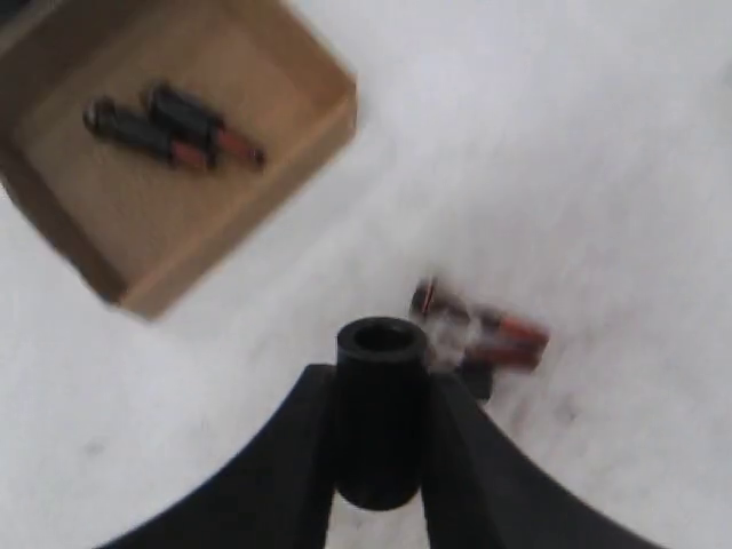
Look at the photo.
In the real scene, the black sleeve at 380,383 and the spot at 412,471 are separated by 22 mm, point to point.
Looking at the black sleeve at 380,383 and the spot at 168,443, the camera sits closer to the black sleeve at 380,383.
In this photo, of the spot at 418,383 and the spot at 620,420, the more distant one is the spot at 620,420.
